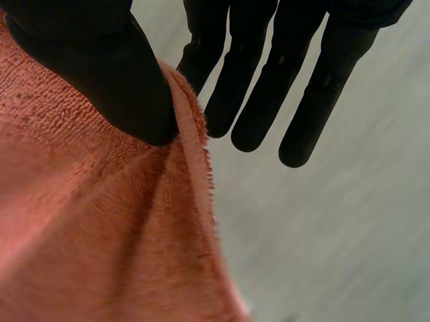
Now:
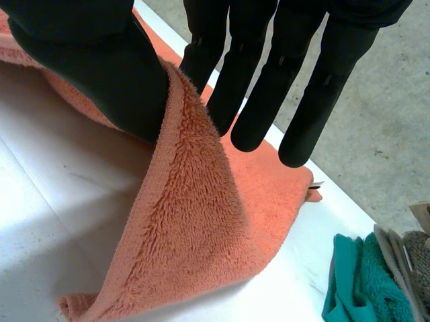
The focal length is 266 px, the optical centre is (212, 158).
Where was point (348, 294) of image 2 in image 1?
out of view
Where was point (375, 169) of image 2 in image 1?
[239, 255]
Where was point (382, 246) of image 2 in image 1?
out of view
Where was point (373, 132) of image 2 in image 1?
[232, 219]
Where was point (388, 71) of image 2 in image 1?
[236, 163]
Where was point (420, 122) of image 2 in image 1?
[268, 209]
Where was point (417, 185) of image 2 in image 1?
[275, 268]
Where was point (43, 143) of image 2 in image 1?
out of view
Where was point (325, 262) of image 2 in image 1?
out of view
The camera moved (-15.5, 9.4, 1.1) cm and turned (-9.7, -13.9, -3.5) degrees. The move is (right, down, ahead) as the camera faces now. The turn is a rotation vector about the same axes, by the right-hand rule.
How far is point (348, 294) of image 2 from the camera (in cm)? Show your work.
In image 1: out of view, so can't triangulate
Estimated depth: about 23.7 cm
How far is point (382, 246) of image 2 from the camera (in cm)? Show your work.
In image 1: out of view, so can't triangulate
Estimated depth: about 28.0 cm
